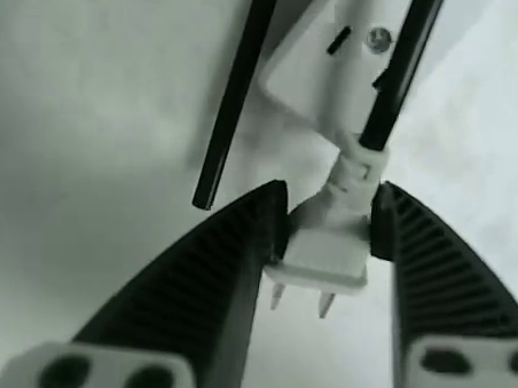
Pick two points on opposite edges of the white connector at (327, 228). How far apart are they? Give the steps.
True size ≈ 2.0 cm
Edges: (293, 212), (369, 247)
Size in the image = √((369 − 293)² + (247 − 212)²) = 84 px
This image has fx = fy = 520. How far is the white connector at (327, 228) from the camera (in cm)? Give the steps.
Depth = focal length × true size ÷ size in the image = 520 × 2.0 ÷ 84 = 12.4 cm
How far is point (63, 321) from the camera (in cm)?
16.3
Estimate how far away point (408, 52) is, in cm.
9.2
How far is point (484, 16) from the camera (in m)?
0.121
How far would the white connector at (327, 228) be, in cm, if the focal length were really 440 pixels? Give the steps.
Depth = focal length × true size ÷ size in the image = 440 × 2.0 ÷ 84 = 10.5 cm
